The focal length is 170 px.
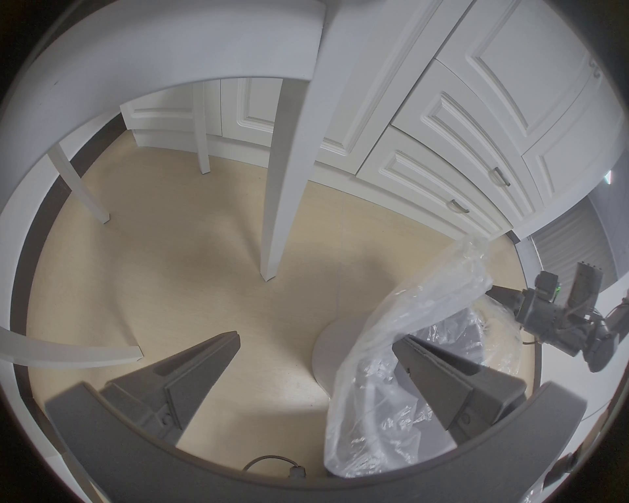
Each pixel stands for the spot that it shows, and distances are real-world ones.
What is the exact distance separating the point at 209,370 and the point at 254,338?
276 millimetres

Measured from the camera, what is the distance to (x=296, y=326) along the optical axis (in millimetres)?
337

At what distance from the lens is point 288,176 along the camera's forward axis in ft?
0.38

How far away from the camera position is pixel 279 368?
0.956ft

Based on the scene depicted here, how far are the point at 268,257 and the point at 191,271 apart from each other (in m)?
0.21

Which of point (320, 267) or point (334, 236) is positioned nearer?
point (320, 267)

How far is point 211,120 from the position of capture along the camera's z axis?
0.33 metres

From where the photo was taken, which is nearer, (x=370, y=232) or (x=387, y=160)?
(x=387, y=160)

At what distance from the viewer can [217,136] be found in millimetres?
383

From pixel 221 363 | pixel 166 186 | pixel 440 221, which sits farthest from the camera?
pixel 440 221

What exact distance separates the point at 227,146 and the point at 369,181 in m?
0.44

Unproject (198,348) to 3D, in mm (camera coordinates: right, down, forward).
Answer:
(-54, 45, 63)

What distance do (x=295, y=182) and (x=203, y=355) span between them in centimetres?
12.5

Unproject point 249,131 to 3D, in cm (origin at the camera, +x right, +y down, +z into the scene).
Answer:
(-17.1, -31.7, 37.0)

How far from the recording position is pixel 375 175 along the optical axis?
460 millimetres

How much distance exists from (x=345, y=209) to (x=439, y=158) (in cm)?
31.3

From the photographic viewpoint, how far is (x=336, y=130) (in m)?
0.36

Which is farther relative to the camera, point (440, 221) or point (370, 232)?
point (440, 221)

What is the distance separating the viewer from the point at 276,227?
0.17 meters

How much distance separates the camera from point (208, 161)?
397 mm

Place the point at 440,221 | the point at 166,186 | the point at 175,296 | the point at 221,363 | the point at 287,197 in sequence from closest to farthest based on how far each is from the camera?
the point at 221,363 → the point at 287,197 → the point at 175,296 → the point at 166,186 → the point at 440,221

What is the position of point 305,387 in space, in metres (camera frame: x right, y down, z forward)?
(-0.018, 0.274, 0.288)

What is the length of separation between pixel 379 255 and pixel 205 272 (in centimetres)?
45.7
